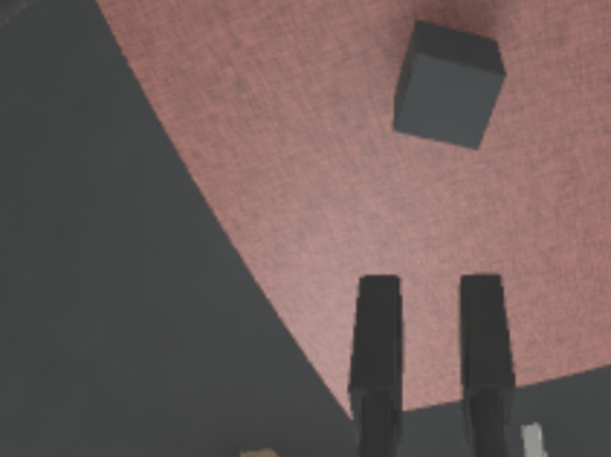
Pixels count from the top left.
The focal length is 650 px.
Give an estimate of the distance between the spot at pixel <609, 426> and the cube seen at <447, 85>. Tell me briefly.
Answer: Roughly 5.9 ft in a straight line.
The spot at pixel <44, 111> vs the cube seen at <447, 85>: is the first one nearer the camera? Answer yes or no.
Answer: no
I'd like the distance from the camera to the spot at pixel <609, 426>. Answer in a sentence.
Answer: It's roughly 5.9 ft from the lens.
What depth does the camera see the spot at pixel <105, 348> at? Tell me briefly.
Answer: 6.0 ft, roughly.
